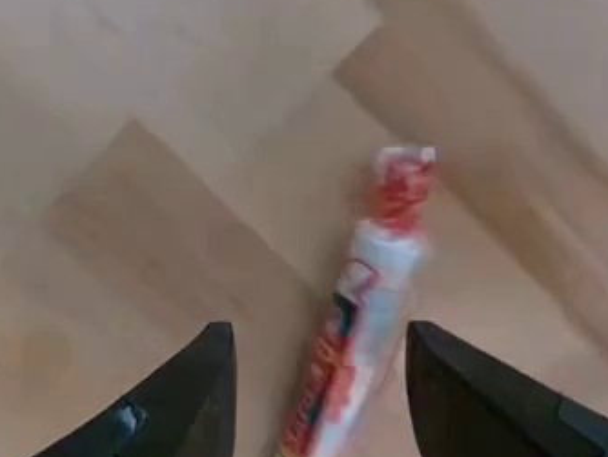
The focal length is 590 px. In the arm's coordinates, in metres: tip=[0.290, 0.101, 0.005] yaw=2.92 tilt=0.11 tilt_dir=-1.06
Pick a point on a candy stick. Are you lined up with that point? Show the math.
Candy stick: at (341, 366)
Where the gripper would land: (335, 338)
Offset right in the image ≈ 0.001 m
Offset up in the image ≈ -0.006 m
Image right, in the arm's axes = (cos(yaw), sin(yaw)) = (cos(2.92), sin(2.92)) = (-0.976, 0.220)
Image up, in the arm's axes = (-sin(yaw), cos(yaw)) = (-0.220, -0.976)
Move = offset right × image right + offset up × image up = 0.001 × (-0.976, 0.220) + (-0.006) × (-0.220, -0.976) = (0.000, 0.006) m
New position = tip + move = (0.290, 0.101) + (0.000, 0.006) = (0.290, 0.107) m
Distance to move = √(0.000² + 0.006²) = 0.006 m
Lined up (within 0.02 m)? 0.006 < 0.02, so yes
